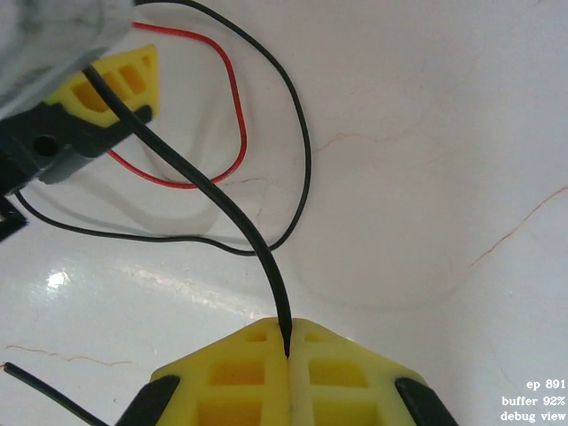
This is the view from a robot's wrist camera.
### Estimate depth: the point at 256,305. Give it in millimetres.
214

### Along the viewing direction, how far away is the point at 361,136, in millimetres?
193

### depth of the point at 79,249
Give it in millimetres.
226

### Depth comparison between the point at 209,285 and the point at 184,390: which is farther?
point at 209,285

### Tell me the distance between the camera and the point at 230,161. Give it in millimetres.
205

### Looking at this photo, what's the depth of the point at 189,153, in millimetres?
207

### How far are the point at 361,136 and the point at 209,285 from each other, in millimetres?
127

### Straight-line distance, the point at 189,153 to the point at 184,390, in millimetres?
167

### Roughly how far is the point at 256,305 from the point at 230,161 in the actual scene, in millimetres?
88

